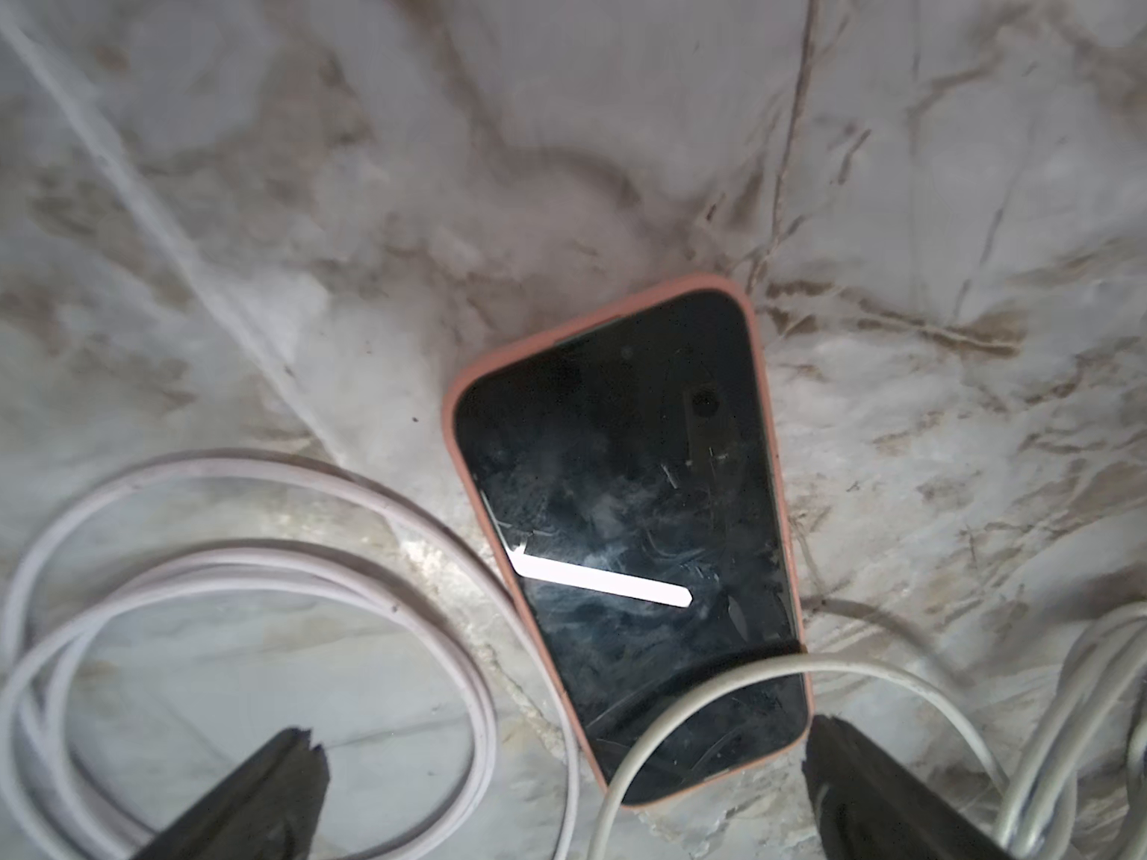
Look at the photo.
How wide do my fingers need to spread to hold the phone at (605,429)? No need to be exact. Reply in plain English. 7 cm, roughly.
i need the depth for the phone at (605,429)
No need to be exact. Reply in plain English. It's roughly 12 cm from the lens.
